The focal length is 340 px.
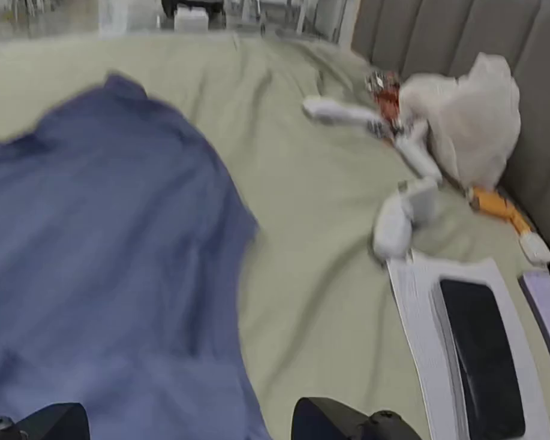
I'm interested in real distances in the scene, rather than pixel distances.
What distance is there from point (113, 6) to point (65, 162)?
5003mm

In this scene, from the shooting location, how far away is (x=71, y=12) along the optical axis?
358.0 cm

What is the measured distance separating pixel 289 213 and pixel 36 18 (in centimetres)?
516.6

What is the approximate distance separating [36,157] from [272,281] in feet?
1.000

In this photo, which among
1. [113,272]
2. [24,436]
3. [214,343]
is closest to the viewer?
[24,436]

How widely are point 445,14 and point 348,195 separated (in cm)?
54.7

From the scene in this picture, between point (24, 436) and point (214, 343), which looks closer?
point (24, 436)

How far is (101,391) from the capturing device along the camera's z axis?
0.173 metres

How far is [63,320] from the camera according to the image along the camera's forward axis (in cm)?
20.0

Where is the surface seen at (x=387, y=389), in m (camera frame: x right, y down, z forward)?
(0.088, 0.120, 0.226)

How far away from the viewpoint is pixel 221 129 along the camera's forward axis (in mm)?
443

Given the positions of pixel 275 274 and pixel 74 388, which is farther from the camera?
pixel 275 274

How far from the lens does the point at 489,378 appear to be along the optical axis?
0.798ft

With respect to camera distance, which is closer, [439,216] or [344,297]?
[344,297]

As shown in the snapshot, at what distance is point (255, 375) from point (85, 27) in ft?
13.283

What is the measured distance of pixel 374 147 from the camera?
1.653 feet

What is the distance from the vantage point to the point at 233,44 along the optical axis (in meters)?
0.822

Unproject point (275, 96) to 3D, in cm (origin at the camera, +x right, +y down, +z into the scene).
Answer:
(0.7, -21.1, 56.5)

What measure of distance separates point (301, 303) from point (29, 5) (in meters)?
5.928

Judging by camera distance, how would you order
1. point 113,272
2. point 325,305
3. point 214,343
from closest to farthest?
1. point 214,343
2. point 113,272
3. point 325,305

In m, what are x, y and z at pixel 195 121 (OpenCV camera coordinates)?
(-0.105, -0.137, 0.449)

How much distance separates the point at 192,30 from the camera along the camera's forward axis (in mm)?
2937

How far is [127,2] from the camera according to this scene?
4.083m
